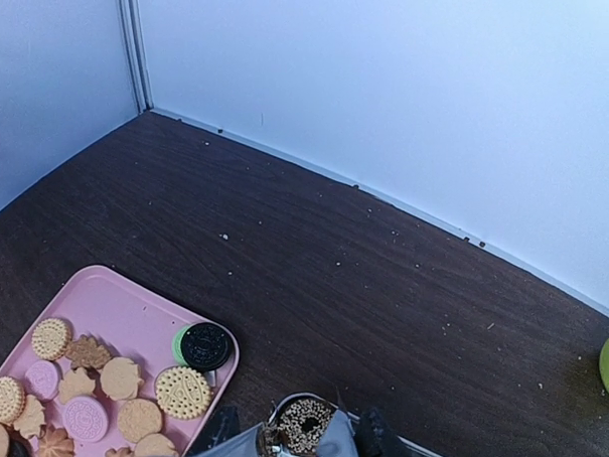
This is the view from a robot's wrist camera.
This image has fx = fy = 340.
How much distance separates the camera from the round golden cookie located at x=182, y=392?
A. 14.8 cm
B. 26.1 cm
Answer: B
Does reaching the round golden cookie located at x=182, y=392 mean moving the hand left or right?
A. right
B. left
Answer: B
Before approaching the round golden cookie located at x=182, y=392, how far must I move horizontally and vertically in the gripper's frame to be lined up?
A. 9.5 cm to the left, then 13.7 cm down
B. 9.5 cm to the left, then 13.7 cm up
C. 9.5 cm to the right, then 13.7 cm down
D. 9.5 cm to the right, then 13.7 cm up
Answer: A
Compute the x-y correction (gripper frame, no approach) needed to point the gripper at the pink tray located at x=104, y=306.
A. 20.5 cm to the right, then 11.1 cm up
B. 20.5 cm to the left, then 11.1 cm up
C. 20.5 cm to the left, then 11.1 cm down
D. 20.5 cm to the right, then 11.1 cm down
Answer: C
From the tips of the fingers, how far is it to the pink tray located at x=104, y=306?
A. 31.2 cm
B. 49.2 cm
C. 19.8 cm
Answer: A
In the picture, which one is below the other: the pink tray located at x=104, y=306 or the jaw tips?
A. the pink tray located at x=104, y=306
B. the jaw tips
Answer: B
